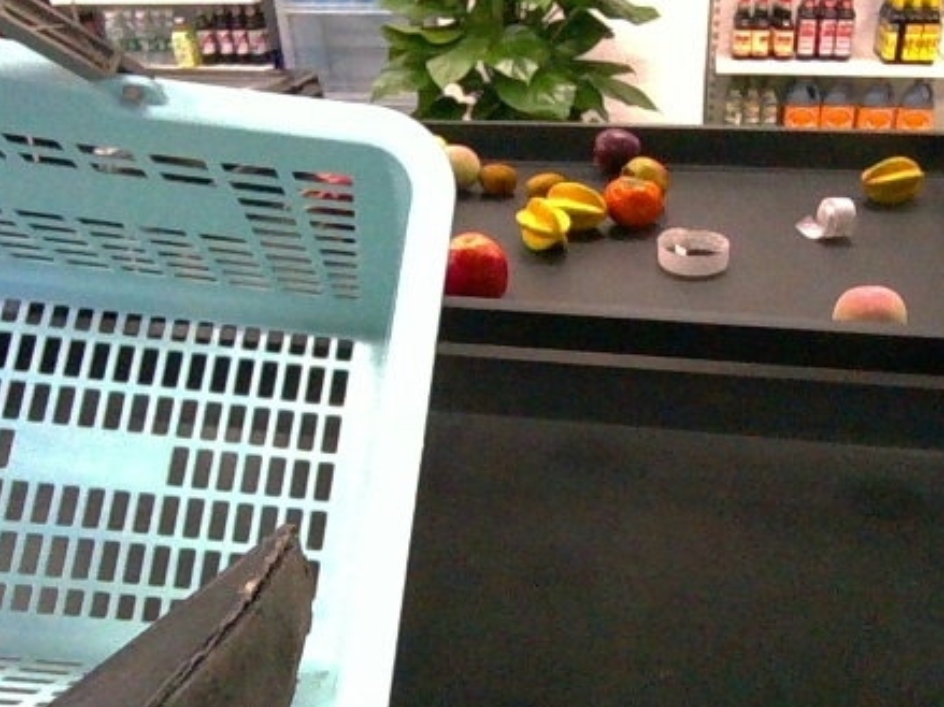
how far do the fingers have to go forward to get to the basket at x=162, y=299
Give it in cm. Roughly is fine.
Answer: 35 cm
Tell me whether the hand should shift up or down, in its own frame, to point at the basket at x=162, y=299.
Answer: down
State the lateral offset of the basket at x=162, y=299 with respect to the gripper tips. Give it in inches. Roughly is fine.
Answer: left: 9 in
